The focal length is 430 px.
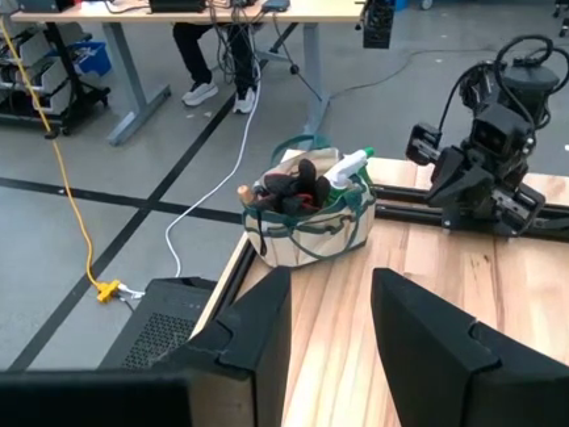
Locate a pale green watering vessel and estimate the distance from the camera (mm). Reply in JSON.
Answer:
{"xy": [354, 163], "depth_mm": 640}

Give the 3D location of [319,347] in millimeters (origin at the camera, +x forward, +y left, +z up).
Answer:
(596, -50, -189)

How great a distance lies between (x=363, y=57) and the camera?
3.300 m

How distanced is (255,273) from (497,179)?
15.38 inches

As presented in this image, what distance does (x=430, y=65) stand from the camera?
122.50 inches

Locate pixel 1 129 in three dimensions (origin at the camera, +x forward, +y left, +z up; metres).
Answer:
(2.957, 1.944, 0.579)

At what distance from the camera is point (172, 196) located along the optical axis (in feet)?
7.424

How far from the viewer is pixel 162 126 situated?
2.821 meters

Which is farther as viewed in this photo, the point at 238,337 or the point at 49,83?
the point at 49,83

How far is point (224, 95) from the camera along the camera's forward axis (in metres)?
3.087

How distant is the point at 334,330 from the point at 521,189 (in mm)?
311

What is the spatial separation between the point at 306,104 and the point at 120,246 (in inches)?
61.06

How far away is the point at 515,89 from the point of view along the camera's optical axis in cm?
51.0

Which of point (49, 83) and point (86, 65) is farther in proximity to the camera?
point (86, 65)

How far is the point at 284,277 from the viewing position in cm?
9.7

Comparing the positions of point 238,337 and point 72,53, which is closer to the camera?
point 238,337

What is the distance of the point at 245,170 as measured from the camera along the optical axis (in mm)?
2376

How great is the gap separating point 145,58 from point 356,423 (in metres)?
3.833
